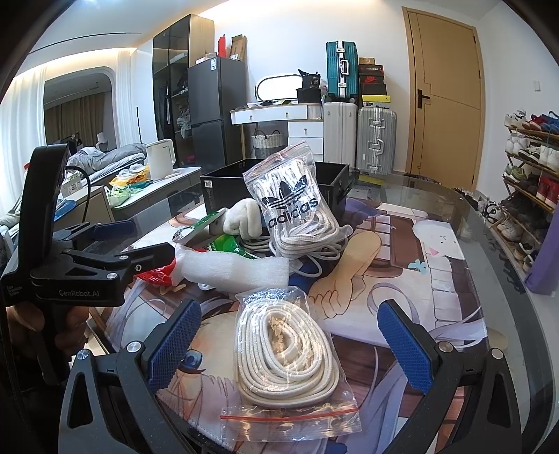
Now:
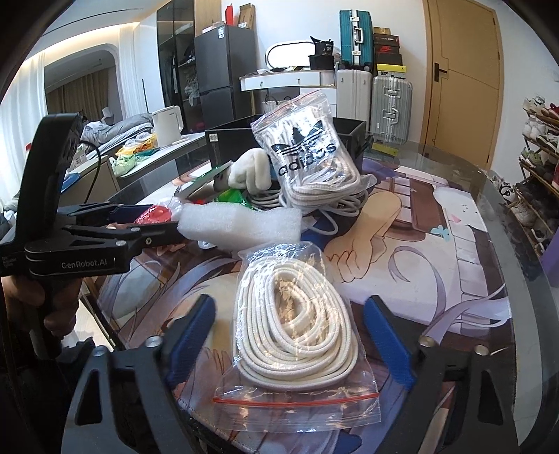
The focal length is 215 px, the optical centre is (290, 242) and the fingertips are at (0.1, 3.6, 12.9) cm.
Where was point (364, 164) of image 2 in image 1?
[347, 204]
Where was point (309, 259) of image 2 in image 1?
[295, 301]
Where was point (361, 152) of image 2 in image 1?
[344, 196]
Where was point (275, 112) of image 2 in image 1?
[264, 164]
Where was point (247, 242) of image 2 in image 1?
[243, 286]
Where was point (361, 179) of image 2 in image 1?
[340, 230]
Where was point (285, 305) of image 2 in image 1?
[277, 339]
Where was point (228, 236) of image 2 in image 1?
[227, 282]
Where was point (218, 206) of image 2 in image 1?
[216, 255]
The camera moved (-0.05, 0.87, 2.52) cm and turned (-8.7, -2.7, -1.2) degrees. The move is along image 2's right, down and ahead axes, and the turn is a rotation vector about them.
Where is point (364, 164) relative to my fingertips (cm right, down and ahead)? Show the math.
Same point in image 1: (347, 204)
Lens distortion: small
Without the rotation = (347, 204) rotated by (8.7, 2.7, 1.2) degrees = (362, 170)
Parallax in y = 170 - 164 = 6 px, too small to triangulate
Depth ≈ 30.9 cm
Right of the camera ≈ 11.7 cm
Down from the camera ≈ -12.3 cm
Offset = (right, down, depth) - fingertips = (11.7, -12.3, 30.9) - (0.1, 3.6, 12.9) = (11.6, -15.9, 18.0) cm
Between the fingers? no
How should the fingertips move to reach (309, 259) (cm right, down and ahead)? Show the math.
Same point in image 1: (295, 301)
Lens distortion: small
Without the rotation = (295, 301) rotated by (8.7, 2.7, 1.2) degrees = (304, 267)
Parallax in y = 267 - 259 = 8 px, too small to triangulate
Depth ≈ 12.5 cm
Right of the camera = (x - centre x) * depth / focal length = (309 - 290) * 12.5 / 215 = 1.1 cm
Down from the camera = (y - centre y) * depth / focal length = (259 - 242) * 12.5 / 215 = 1.0 cm
Offset = (right, down, depth) - fingertips = (1.1, 1.0, 12.5) - (0.1, 3.6, 12.9) = (1.0, -2.6, -0.4) cm
Between the fingers? no
